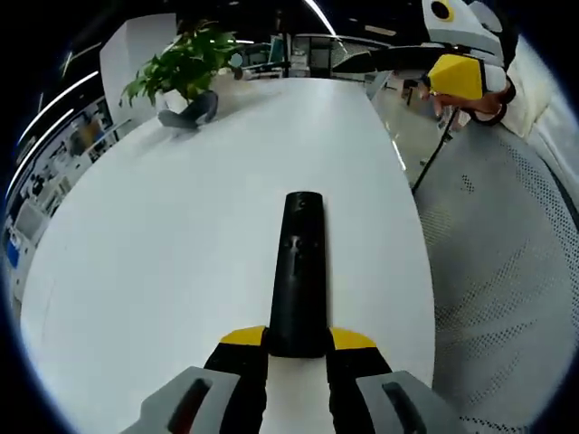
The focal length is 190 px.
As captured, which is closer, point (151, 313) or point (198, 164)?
point (151, 313)

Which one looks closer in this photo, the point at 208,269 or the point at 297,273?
the point at 297,273

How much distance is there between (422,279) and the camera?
14.2 centimetres

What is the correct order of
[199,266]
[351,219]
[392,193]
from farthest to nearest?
[392,193] → [351,219] → [199,266]

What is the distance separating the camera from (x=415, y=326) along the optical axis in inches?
4.62

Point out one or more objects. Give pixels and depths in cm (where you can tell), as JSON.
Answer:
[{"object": "leafy potted plant", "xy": [184, 63]}, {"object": "black remote control", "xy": [298, 276], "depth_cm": 12.0}, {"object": "white table", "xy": [181, 235], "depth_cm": 17.5}]

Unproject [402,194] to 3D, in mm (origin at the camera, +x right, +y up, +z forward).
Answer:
(130, 47, 212)

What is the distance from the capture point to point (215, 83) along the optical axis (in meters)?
0.361

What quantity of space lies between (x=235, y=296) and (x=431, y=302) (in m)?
0.164

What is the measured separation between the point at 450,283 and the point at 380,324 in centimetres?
9.2

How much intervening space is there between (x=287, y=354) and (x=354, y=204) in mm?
160

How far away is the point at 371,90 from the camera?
736 mm

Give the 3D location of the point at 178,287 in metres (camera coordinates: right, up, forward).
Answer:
(-0.106, -0.049, 0.140)

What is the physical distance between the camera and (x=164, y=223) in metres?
0.186

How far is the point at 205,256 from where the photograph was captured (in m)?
0.160

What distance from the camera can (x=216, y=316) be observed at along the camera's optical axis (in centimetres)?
12.7

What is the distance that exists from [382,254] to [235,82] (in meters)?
0.599

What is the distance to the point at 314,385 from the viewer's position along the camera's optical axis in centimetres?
9.7
